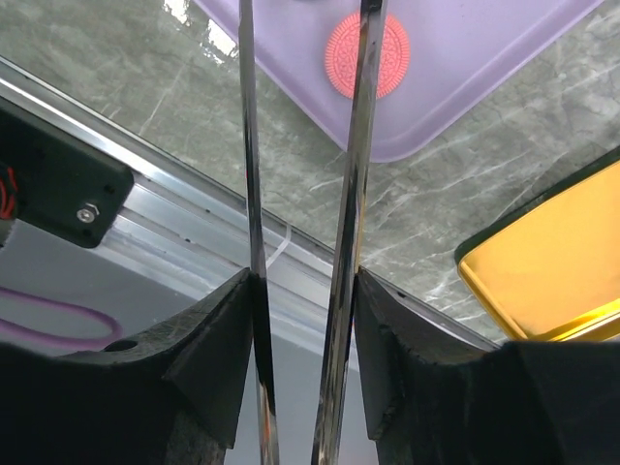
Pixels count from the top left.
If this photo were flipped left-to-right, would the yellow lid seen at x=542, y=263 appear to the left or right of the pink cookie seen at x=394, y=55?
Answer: Left.
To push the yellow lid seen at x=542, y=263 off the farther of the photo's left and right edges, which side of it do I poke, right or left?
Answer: Right.
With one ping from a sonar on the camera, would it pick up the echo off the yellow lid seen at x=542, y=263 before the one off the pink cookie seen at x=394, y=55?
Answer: No.
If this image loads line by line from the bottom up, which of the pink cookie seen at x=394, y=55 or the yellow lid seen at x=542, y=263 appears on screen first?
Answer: The yellow lid.
